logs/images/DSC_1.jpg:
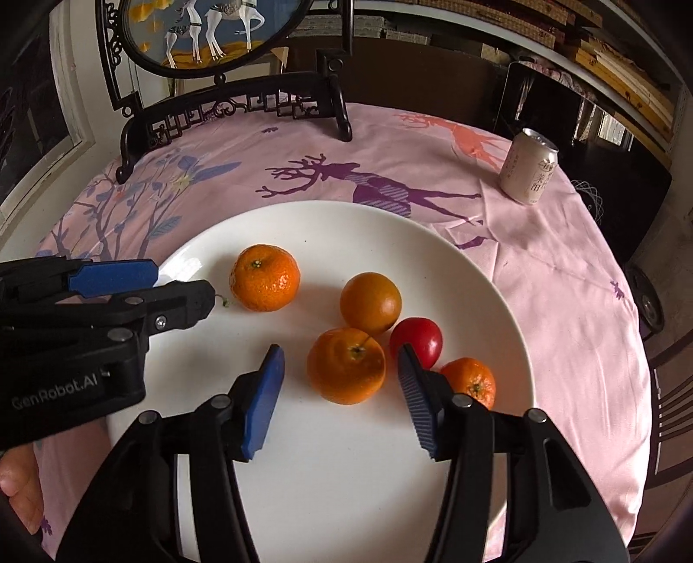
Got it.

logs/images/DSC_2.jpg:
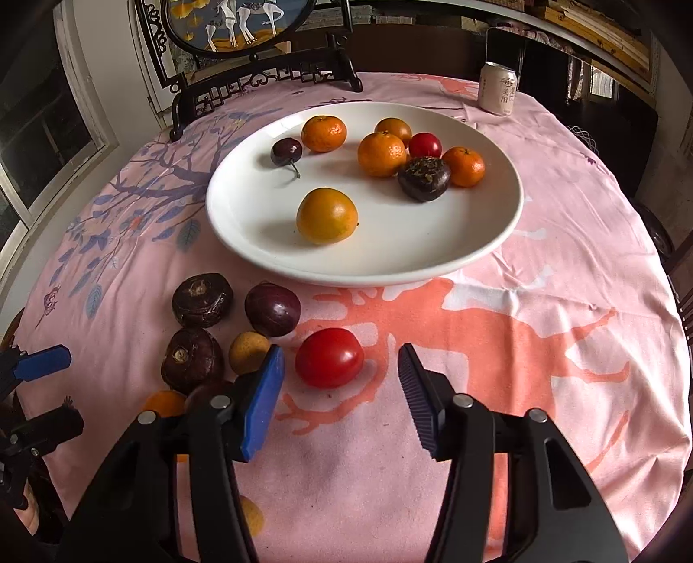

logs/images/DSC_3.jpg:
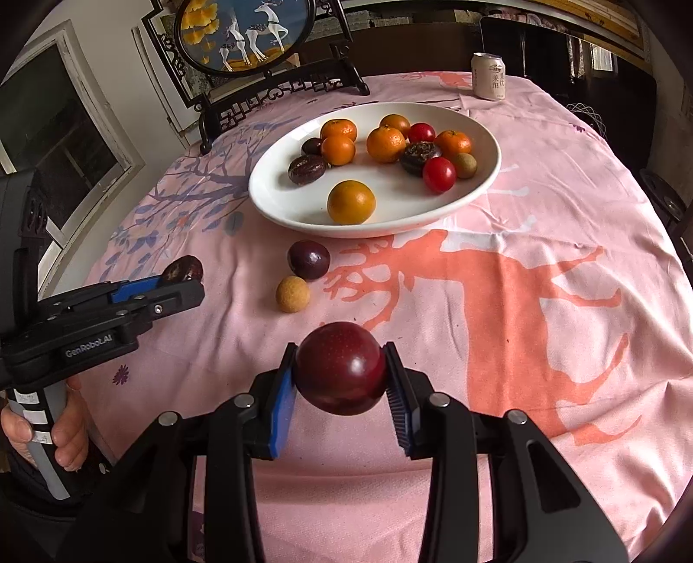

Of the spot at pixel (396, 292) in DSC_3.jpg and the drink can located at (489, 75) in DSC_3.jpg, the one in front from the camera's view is the spot at pixel (396, 292) in DSC_3.jpg.
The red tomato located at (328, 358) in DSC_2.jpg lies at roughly 0.115 metres from the camera.
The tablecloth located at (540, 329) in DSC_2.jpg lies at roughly 0.128 metres from the camera.
